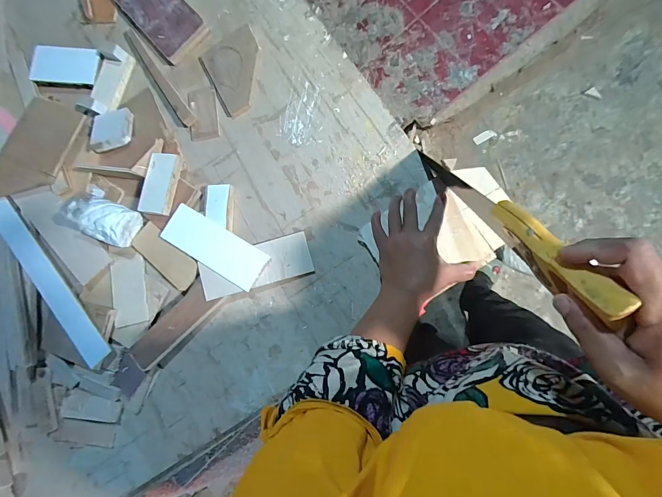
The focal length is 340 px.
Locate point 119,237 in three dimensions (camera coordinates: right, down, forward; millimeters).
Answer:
(-338, -18, 546)

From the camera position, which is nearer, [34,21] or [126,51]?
[126,51]

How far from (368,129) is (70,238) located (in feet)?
1.741

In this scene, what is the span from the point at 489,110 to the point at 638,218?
55.2 centimetres

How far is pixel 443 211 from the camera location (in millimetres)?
481

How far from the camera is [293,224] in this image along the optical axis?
1.775 feet

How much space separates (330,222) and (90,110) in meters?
0.473

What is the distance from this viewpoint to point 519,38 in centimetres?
103.1

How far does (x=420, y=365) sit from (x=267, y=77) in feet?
1.686

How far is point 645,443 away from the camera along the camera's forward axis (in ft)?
0.687

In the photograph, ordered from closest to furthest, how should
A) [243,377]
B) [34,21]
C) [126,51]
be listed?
[243,377], [126,51], [34,21]

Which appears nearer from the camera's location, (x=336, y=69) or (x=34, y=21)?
(x=336, y=69)

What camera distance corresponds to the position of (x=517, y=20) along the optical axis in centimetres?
102.8

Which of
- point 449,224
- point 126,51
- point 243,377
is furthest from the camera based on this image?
point 126,51

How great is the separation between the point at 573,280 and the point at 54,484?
80.2 cm

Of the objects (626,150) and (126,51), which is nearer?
(126,51)

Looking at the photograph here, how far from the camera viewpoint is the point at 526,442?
0.666 feet

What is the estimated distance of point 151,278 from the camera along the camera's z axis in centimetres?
57.4

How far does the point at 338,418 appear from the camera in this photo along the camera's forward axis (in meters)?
0.271

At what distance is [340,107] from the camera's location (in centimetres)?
54.2

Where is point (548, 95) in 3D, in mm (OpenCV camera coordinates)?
(700, -493, 1101)

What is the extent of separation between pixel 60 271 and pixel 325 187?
18.46 inches

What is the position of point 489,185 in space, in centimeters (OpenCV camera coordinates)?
(21.9, -8.8, 47.5)
